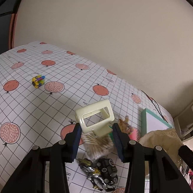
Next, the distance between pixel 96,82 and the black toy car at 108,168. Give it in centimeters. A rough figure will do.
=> 33
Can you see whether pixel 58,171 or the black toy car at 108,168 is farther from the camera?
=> black toy car at 108,168
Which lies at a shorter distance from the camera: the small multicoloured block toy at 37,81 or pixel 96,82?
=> small multicoloured block toy at 37,81
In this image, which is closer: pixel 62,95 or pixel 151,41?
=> pixel 62,95
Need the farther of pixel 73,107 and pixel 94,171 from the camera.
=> pixel 73,107
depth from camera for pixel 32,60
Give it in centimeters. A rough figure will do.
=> 36
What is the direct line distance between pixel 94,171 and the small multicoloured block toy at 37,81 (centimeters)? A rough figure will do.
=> 29
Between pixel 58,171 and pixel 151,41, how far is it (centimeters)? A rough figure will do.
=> 60
